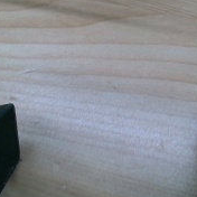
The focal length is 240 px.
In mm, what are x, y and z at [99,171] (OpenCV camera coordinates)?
(0, 29, 95)

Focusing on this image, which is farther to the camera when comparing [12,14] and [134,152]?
[12,14]

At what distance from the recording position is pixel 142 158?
0.321 feet

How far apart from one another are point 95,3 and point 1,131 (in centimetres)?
9.6

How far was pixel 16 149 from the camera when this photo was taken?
0.304 feet

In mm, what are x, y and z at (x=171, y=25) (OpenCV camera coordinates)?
(40, -40, 133)

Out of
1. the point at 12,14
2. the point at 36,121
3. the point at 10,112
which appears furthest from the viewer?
the point at 12,14

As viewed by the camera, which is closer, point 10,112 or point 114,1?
point 10,112

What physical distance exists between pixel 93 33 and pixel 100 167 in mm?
70

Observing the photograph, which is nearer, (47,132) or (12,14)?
(47,132)

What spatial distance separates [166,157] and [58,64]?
0.066 metres

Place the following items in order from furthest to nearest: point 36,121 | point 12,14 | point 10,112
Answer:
point 12,14 > point 36,121 > point 10,112

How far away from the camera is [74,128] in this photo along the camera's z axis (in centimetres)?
10.4

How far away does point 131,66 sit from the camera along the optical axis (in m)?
0.120

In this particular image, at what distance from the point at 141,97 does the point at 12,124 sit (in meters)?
0.057

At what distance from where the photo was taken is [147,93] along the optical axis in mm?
112

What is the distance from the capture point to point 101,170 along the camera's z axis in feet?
0.313

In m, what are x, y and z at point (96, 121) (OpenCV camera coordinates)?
(-0.001, 0.010, 0.106)

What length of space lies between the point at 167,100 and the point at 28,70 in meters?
0.067

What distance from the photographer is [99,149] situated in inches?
3.93

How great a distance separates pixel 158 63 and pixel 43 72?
0.057m

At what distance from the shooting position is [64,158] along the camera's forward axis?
0.098 meters

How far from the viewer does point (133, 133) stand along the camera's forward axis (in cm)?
10.3
